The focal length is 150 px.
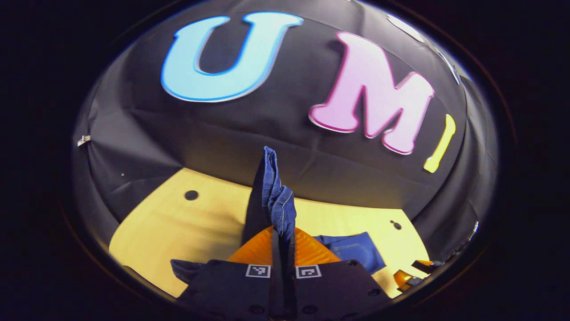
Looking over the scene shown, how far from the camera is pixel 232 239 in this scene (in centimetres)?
31.4

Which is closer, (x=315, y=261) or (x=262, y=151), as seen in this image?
(x=315, y=261)

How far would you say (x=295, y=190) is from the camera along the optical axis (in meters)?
0.476

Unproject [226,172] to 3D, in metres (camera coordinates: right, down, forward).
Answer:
(-0.193, 0.032, 0.452)

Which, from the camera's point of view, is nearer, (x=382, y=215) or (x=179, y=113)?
(x=179, y=113)

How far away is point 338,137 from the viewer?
0.322 meters

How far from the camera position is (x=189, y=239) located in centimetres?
26.2

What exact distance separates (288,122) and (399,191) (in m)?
0.546

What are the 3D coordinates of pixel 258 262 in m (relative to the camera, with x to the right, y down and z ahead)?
(-0.017, 0.075, 0.072)

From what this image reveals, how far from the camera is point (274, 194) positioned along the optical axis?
0.149m

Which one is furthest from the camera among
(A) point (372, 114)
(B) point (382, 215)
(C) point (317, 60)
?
(B) point (382, 215)

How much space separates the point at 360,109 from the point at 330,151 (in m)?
0.144

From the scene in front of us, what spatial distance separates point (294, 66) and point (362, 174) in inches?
15.18

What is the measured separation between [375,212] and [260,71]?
0.726 meters

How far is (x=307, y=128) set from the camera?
1.026 ft

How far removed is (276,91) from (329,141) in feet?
0.591

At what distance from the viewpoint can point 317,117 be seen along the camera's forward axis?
293 mm

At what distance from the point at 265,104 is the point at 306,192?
0.344 m

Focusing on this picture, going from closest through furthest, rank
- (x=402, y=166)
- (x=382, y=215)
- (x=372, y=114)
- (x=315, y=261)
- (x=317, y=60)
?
(x=315, y=261) < (x=317, y=60) < (x=372, y=114) < (x=402, y=166) < (x=382, y=215)

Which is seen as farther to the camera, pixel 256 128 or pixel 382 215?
pixel 382 215

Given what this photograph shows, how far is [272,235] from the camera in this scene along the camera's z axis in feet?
0.371

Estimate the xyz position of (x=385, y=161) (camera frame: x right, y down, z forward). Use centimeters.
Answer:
(30.7, -1.0, 35.2)

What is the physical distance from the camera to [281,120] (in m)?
0.304
